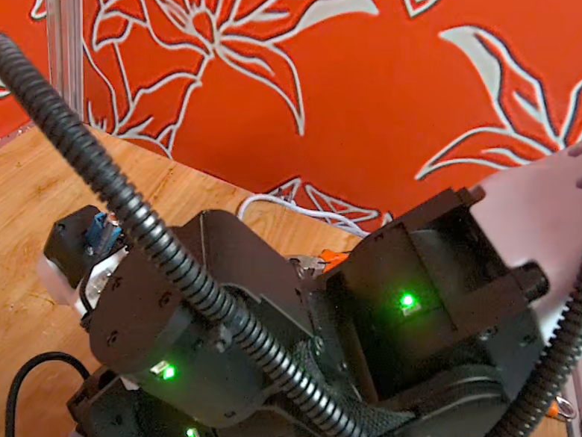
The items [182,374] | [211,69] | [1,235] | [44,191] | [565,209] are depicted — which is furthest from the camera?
[211,69]

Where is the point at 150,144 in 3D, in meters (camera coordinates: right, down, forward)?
(-0.224, -0.106, 0.784)

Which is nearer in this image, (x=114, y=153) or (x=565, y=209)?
(x=565, y=209)

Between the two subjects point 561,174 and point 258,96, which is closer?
point 561,174

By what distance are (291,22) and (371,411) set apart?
0.546 metres

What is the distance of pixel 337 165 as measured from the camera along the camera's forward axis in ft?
2.358

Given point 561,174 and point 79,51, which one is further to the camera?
point 79,51

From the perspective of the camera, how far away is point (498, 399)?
0.190 m

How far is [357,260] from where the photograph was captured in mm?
210

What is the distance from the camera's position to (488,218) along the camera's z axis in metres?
0.202

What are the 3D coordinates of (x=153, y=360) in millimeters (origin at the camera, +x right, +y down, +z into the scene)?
(-44, 43, 153)

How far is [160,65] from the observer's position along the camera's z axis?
2.356 feet

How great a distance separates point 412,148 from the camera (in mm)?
680

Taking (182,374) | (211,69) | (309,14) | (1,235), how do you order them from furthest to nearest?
(211,69) > (309,14) > (1,235) > (182,374)

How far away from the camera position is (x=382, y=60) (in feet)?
2.106

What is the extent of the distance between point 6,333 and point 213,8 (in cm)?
45.0

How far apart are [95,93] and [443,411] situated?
72.4cm

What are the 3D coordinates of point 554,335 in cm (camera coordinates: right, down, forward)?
(9.0, 3.9, 18.3)

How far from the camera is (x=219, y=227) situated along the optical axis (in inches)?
7.11

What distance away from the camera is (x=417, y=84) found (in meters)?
0.644

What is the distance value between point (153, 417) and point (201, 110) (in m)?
0.549

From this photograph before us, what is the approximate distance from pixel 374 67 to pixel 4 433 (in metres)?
0.540

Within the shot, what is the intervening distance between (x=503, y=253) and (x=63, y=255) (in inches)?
7.97
